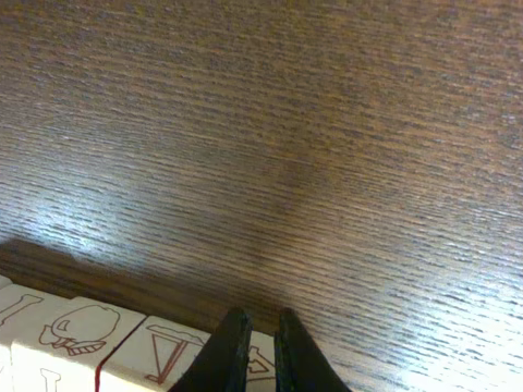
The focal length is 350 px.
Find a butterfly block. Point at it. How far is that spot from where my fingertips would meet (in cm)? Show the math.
Where the fingertips would meet: pixel (258, 324), depth ≈ 9.5 cm
Butterfly block: pixel (62, 348), depth ≈ 10.9 cm
Ahead = object depth − fingertip depth = 10.9 − 9.5 = 1.4 cm
Right of the fingertips ≈ -6.1 cm
Down from the fingertips ≈ 1.3 cm
Total distance = √(ahead² + right² + down²) = √(1.4² + (-6.1)² + 1.3²) = 6.4 cm
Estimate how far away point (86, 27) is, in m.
0.112
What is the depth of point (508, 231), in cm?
9.6
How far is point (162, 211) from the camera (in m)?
0.120
